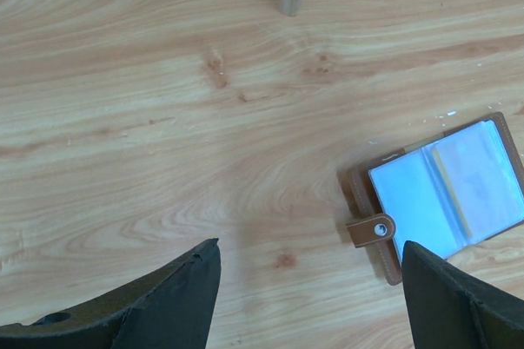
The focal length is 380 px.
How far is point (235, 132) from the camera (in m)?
0.31
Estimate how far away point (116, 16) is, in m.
0.30
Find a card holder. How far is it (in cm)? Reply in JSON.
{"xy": [441, 161], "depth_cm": 32.2}
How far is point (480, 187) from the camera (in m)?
0.33
